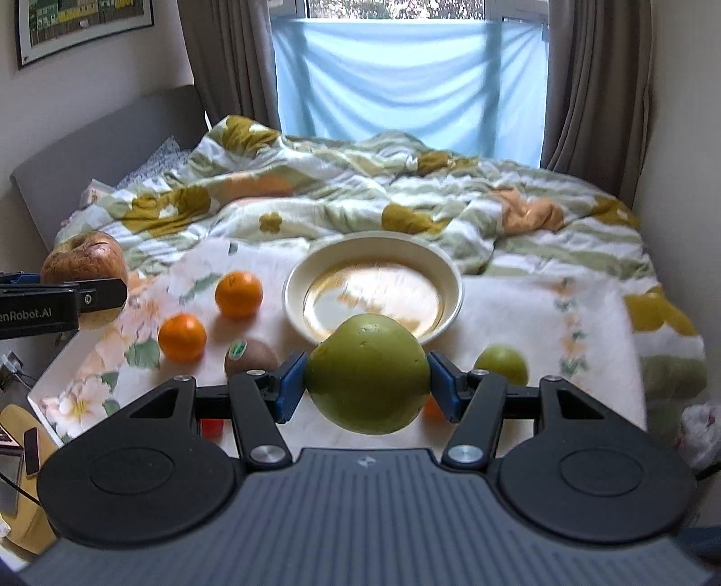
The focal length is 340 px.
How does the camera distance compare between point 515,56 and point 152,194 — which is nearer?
point 152,194

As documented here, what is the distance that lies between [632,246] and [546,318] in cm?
64.3

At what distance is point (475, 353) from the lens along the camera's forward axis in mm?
327

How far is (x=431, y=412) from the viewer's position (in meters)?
0.269

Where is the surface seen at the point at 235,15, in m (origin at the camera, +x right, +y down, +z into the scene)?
(-0.598, -1.212, 1.102)

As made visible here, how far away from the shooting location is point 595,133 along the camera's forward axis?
1.035m

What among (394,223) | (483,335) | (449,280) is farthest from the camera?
(394,223)

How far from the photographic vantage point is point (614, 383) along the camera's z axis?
26.6 centimetres

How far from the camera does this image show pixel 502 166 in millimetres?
1138

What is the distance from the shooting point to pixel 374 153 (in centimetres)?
122.4

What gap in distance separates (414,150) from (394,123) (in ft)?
1.219

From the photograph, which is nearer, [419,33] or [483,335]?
[483,335]

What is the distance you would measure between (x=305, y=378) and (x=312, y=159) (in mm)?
988

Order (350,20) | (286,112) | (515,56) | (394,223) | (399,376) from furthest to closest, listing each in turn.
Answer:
(286,112)
(350,20)
(515,56)
(394,223)
(399,376)

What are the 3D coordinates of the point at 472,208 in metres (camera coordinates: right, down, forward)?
(0.272, -0.175, 0.807)

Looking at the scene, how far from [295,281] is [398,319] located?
0.127 m

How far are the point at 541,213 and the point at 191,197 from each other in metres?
1.091

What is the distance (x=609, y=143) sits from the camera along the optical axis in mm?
1020

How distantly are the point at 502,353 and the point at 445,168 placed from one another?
969 mm

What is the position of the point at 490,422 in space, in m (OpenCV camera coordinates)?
(0.029, 0.033, 0.068)

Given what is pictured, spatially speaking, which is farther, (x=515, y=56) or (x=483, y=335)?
(x=515, y=56)

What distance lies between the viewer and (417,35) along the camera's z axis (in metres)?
1.187

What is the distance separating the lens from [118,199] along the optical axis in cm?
87.6
